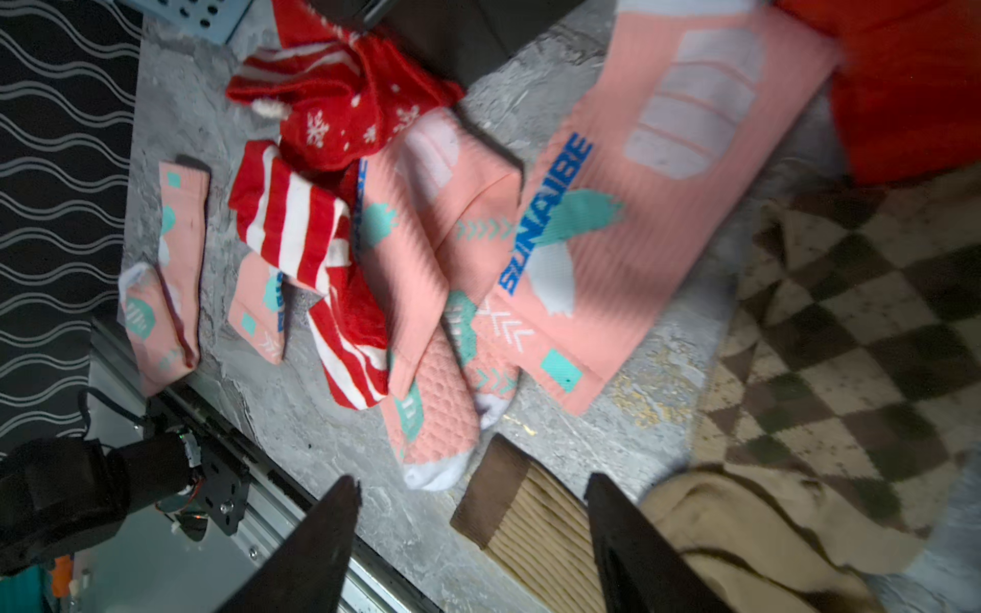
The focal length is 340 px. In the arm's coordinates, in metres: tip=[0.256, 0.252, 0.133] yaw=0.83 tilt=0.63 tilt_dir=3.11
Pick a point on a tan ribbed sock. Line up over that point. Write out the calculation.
Tan ribbed sock: pixel (530, 525)
Spot straight below the gripper: (562, 397)
Gap right in the picture ≈ -0.022 m
Gap up in the picture ≈ -0.080 m
Picture right, in the arm's axes = (cos(yaw), sin(yaw)) = (cos(0.83), sin(0.83)) = (0.675, 0.738)
Picture up, in the arm's axes = (-sin(yaw), cos(yaw)) = (-0.738, 0.675)
Move = gap right · picture right + gap up · picture up = -0.022 · (0.675, 0.738) + (-0.080) · (-0.738, 0.675) = (0.044, -0.070) m
Goal = tip + move = (0.256, 0.252) + (0.044, -0.070) = (0.300, 0.182) m
Distance to move = √(0.044² + (-0.070)²) = 0.083 m
Lined up before the move (within 0.02 m)? 0.083 ≥ 0.02, so no
